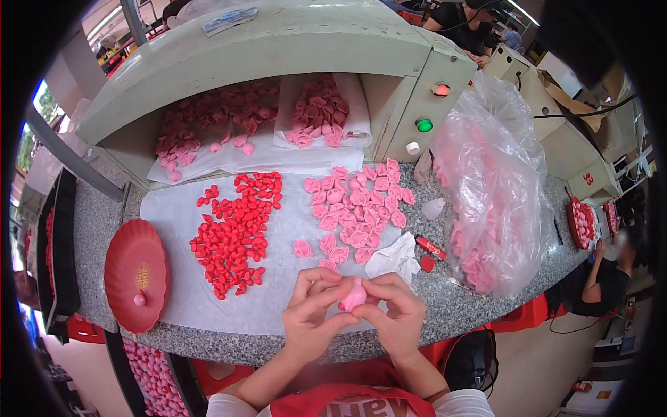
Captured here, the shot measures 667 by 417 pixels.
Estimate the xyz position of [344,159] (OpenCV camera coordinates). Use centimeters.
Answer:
(1.6, -13.3, 41.9)

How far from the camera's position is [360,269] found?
373mm

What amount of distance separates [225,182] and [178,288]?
0.242m

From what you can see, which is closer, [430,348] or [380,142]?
[380,142]

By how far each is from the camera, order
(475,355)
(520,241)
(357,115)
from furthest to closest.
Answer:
(475,355)
(357,115)
(520,241)

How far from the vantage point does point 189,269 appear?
33.8 cm

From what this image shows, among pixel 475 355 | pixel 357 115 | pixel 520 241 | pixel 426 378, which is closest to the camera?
pixel 426 378

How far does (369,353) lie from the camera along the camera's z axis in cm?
32.9

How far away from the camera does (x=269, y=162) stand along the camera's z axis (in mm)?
394

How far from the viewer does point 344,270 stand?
1.200ft

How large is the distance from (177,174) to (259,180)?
21.3 centimetres

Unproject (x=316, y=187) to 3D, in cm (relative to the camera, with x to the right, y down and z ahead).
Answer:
(-3.7, -7.2, 40.0)

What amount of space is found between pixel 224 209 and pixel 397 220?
0.332 m

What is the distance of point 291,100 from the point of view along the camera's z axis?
0.438 meters

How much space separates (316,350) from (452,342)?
1.821 feet

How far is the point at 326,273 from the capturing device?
0.238m

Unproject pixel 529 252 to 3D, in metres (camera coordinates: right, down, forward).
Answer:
(0.352, 0.049, 0.265)

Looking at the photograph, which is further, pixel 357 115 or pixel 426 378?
pixel 357 115

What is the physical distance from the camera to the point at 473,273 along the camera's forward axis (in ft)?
1.220

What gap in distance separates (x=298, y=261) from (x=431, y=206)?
0.883ft

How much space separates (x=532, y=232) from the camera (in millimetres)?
272

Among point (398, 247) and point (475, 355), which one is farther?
point (475, 355)

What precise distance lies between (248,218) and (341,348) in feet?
0.934
